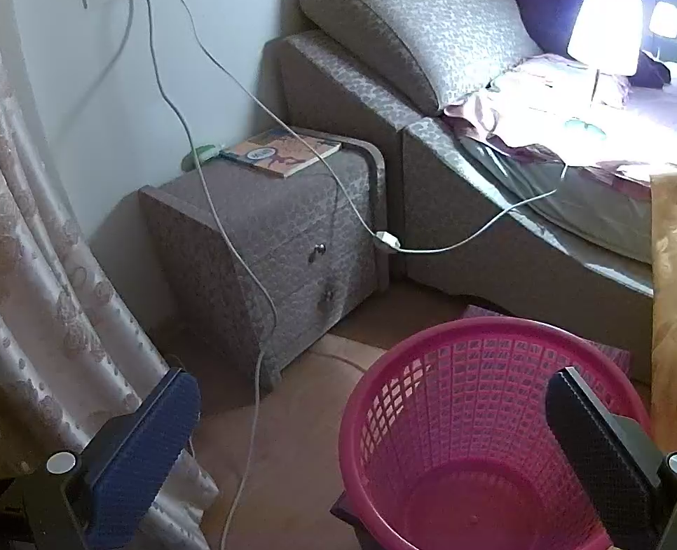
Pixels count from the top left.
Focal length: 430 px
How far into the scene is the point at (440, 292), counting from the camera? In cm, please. 116 cm
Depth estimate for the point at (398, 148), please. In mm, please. 960 mm
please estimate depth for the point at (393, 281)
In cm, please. 121 cm
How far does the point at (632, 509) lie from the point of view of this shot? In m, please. 0.06 m
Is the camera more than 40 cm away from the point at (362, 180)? yes
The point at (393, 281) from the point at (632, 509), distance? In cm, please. 116 cm
